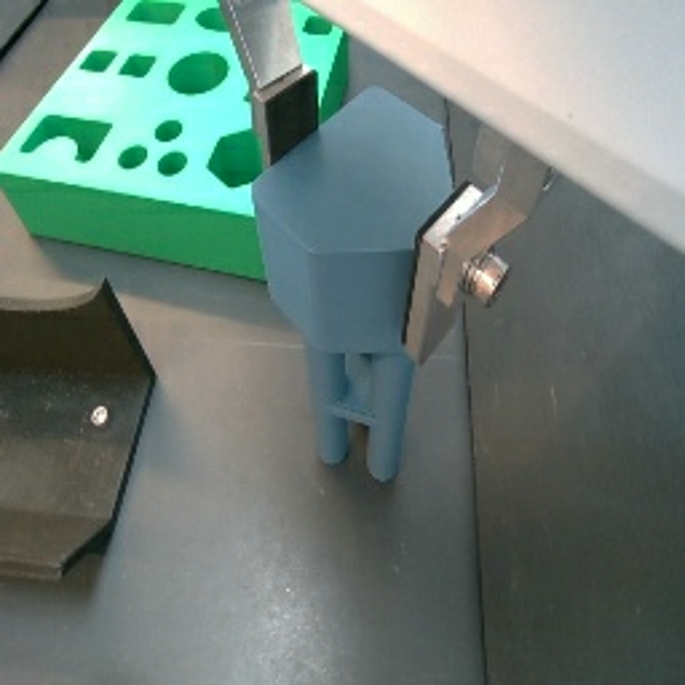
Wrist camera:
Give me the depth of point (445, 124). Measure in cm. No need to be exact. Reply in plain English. The photo places point (445, 124) at a depth of 40 cm.
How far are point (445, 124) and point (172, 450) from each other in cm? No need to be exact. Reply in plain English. A straight line from point (445, 124) to point (172, 450) would be 32 cm long.
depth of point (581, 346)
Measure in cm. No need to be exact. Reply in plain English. The depth at point (581, 346) is 21 cm.
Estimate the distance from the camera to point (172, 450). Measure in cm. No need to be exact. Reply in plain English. The depth at point (172, 450) is 26 cm.
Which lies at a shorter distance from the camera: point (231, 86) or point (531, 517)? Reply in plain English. Comparing point (231, 86) with point (531, 517), the nearer to the camera is point (531, 517).
